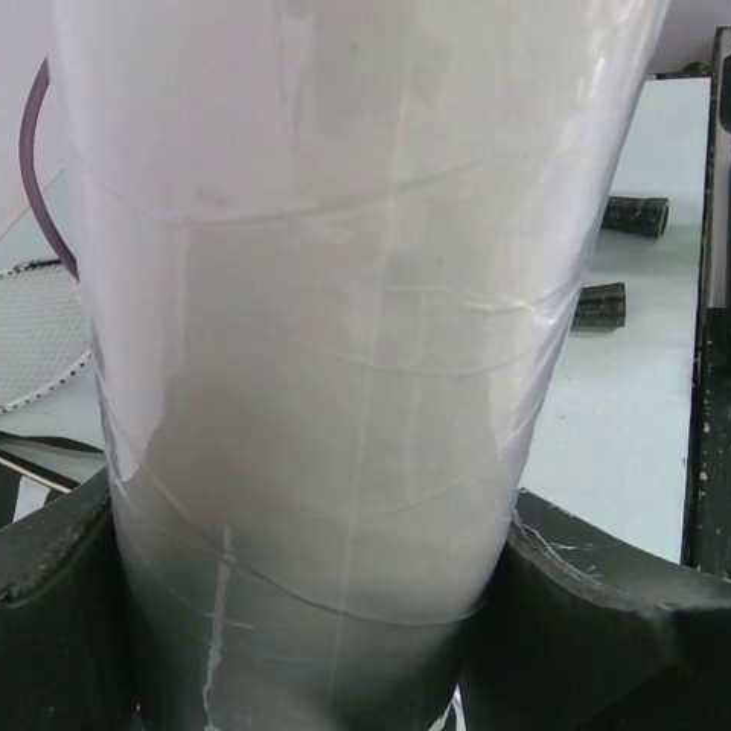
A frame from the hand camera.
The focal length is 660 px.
lateral correction for the white tube at (x=337, y=305):
0.4cm to the right
lens-to-white tube at (x=337, y=305) distance:
5.9cm
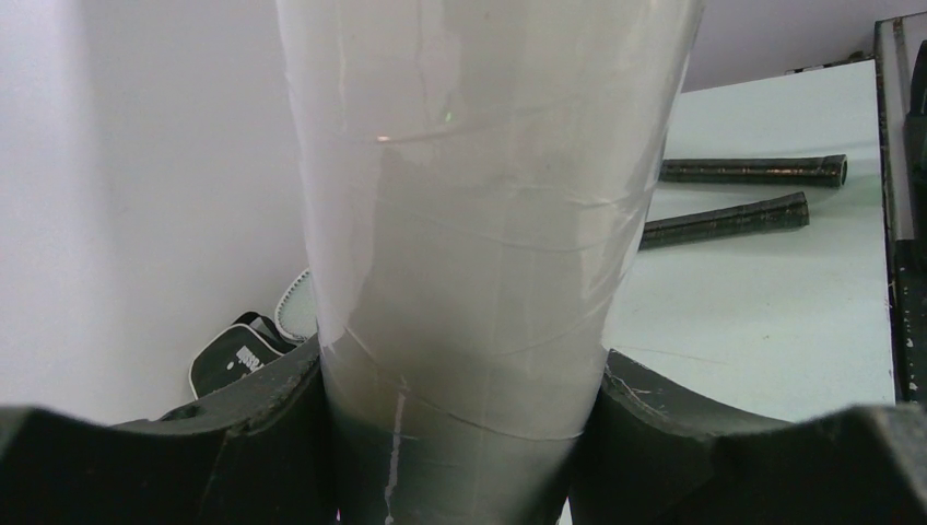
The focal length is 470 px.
lateral correction for the tube at (x=470, y=219):
0.3cm to the right
lens-to-racket handles at (x=755, y=168) distance:
45.6cm
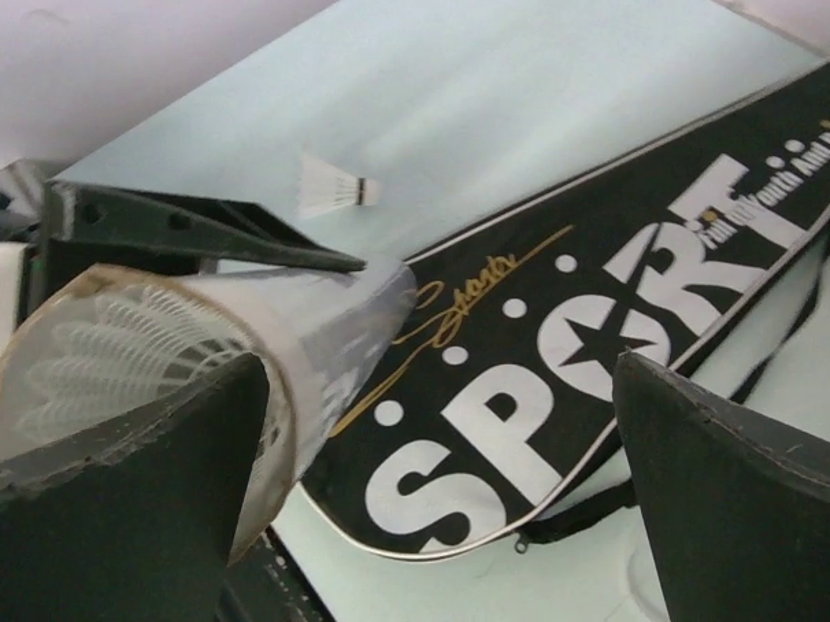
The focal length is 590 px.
lateral correction for the shuttlecock at (x=107, y=355):
7.4cm to the left
lens-to-shuttlecock at (x=107, y=355) distance:
13.2cm
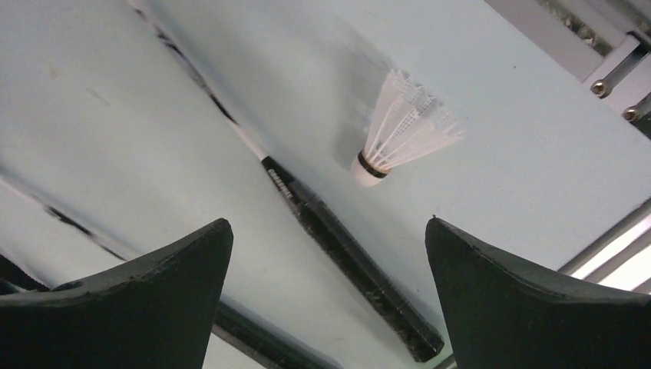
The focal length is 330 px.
lateral correction for the handle at (x=361, y=277):
2.7cm to the right
lens-to-handle at (x=361, y=277) distance:
26.2cm
